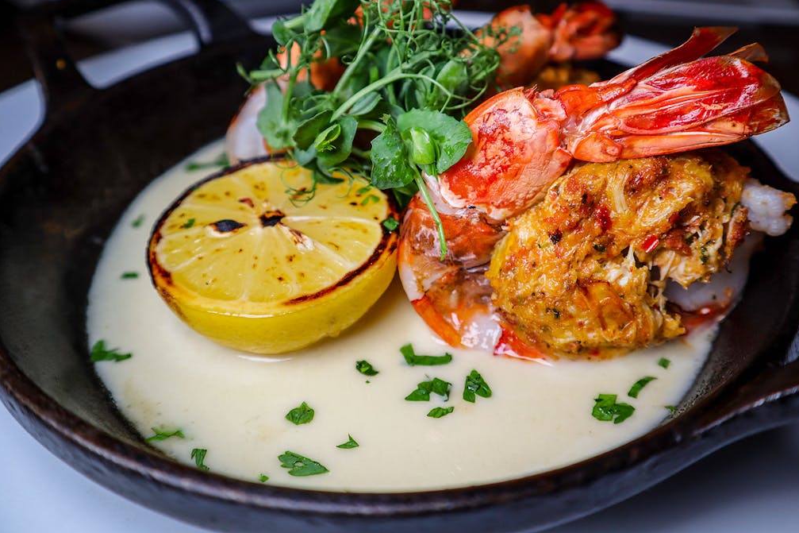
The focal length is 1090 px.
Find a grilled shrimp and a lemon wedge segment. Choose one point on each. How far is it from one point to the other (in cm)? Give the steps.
Grilled shrimp: pixel (541, 160), depth ≈ 26.9 cm
Lemon wedge segment: pixel (272, 255), depth ≈ 28.5 cm
Gap in the image plane ≈ 7.3 cm
Depth gap = 28.5 - 26.9 = 1.6 cm
Distance = sqrt(gap in the image plane^2 + depth gap^2) = sqrt(7.3^2 + 1.6^2) = 7.5 cm
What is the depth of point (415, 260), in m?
0.29
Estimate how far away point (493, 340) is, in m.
0.29
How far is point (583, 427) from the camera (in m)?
0.27
